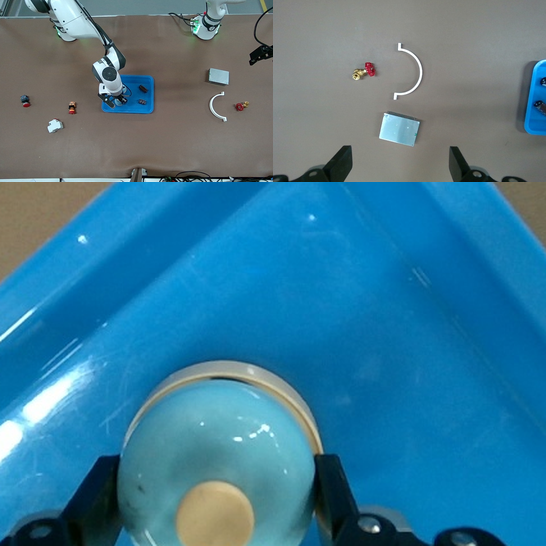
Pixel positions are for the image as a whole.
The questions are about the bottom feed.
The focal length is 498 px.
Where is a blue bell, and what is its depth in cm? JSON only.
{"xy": [211, 496], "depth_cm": 12.6}
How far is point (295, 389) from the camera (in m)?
0.165
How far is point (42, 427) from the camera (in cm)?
16.8
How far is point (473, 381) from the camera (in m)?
0.161
